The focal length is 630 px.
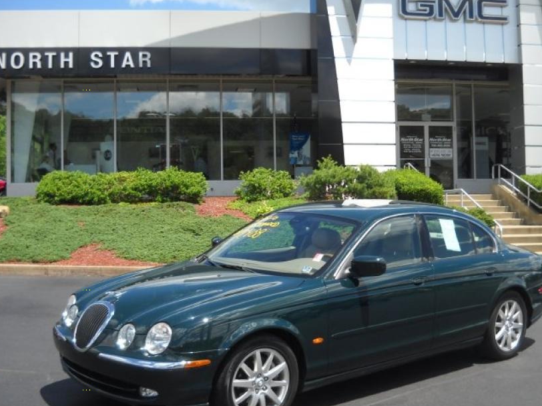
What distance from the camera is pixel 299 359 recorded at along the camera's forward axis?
460 cm

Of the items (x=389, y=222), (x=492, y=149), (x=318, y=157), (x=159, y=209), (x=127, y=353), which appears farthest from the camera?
(x=492, y=149)

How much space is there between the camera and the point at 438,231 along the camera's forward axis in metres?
5.82

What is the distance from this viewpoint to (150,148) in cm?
2079

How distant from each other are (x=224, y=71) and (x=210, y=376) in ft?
52.9

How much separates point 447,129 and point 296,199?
842 cm

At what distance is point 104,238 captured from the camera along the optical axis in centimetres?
1308

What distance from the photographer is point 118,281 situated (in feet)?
16.7

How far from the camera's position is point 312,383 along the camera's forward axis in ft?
15.1

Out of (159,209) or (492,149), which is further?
(492,149)

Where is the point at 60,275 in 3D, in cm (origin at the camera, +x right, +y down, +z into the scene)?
(-379, 130, 1145)

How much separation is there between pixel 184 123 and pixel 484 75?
382 inches

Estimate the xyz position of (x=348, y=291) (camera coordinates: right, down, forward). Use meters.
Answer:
(0.59, 0.68, 4.83)

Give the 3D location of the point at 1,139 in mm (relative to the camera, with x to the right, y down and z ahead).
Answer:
(-25461, -5989, 60560)

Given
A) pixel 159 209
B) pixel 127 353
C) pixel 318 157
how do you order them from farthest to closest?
1. pixel 318 157
2. pixel 159 209
3. pixel 127 353

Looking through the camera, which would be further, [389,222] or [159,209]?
[159,209]

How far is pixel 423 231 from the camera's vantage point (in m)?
5.65

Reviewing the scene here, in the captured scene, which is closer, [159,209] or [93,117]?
[159,209]

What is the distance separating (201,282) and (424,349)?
207cm

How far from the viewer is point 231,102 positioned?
21.0 meters

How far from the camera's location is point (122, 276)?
531 cm

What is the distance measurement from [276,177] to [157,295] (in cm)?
1286

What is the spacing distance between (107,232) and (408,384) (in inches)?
369
